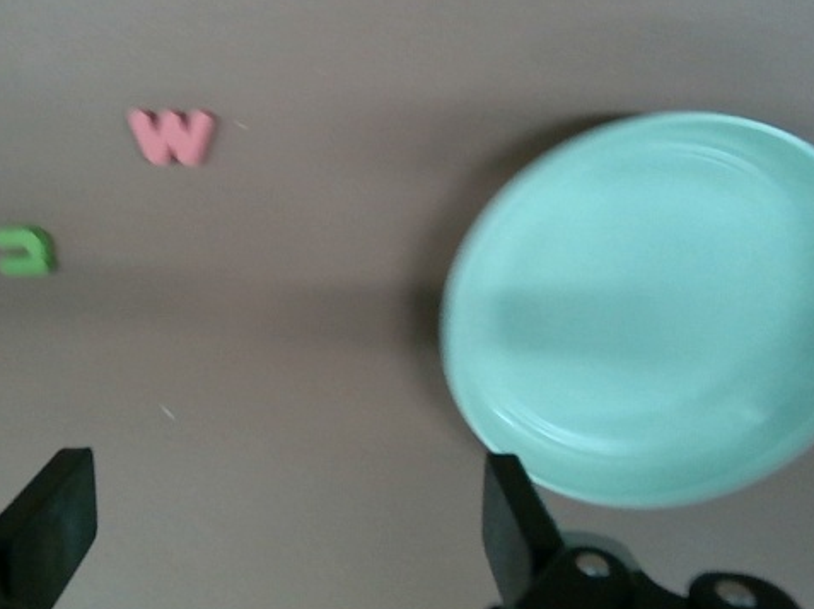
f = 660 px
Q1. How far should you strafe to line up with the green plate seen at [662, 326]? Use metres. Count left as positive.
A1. -0.171

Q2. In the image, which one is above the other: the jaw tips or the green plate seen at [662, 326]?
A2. the green plate seen at [662, 326]

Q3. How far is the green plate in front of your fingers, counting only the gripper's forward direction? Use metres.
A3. 0.157

